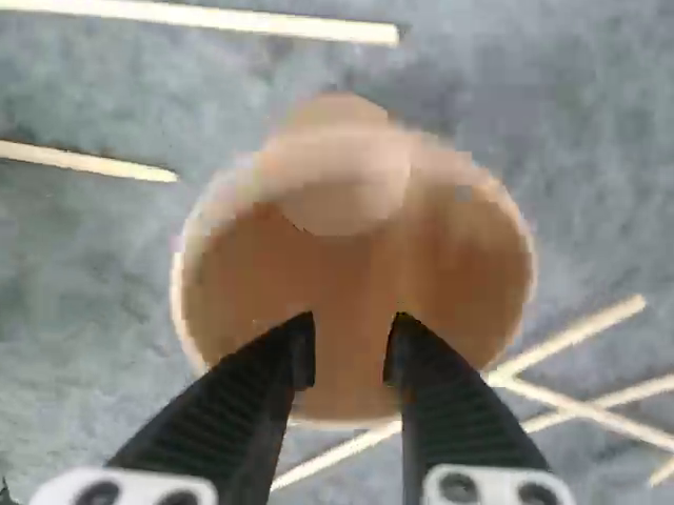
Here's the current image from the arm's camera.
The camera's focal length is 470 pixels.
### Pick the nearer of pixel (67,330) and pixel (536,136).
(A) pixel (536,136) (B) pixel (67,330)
(A) pixel (536,136)

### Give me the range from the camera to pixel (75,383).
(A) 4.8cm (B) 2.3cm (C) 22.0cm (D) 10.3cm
(C) 22.0cm

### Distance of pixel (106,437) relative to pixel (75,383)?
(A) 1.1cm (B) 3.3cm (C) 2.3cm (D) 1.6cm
(B) 3.3cm

